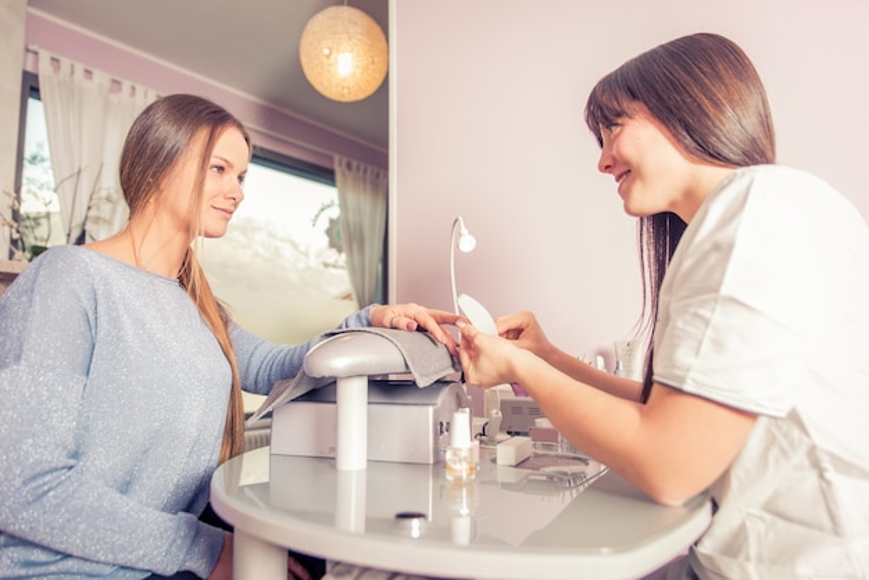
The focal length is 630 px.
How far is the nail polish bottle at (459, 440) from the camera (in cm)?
84.0
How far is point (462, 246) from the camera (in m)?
1.537
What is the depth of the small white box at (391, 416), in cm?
99.5
